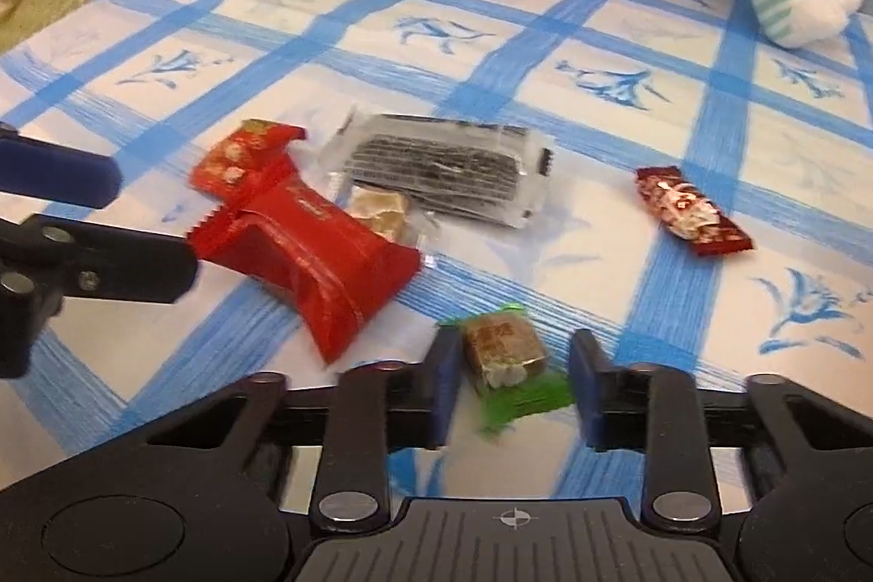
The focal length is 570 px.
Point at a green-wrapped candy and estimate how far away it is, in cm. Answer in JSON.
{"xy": [509, 361], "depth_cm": 13.5}
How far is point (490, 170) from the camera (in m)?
0.21
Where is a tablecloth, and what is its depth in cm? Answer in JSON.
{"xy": [783, 167], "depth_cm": 26.1}
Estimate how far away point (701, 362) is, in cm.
17.4
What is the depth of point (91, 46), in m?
0.29
